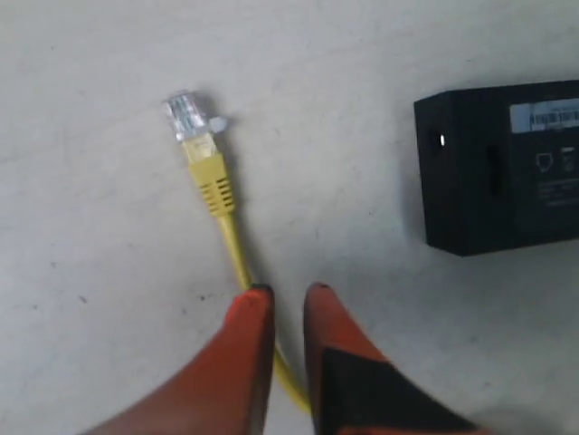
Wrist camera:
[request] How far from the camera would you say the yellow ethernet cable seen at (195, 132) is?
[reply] I'd say 146 mm.
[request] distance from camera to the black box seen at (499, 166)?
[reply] Close to 137 mm.
